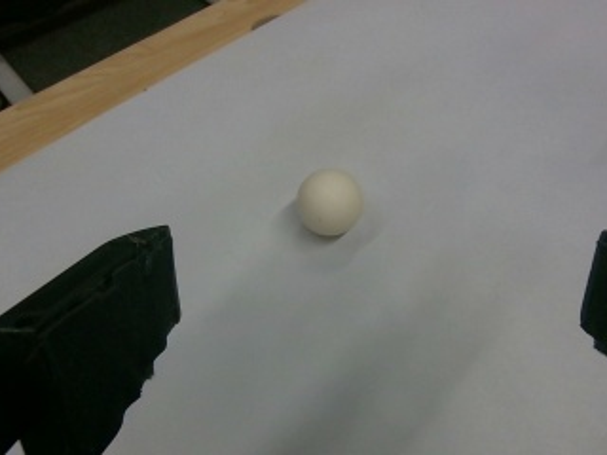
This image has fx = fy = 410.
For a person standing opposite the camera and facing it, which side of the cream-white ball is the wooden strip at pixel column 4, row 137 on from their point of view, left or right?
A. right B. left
A
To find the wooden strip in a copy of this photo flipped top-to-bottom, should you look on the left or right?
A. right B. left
B
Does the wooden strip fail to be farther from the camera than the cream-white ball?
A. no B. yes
A
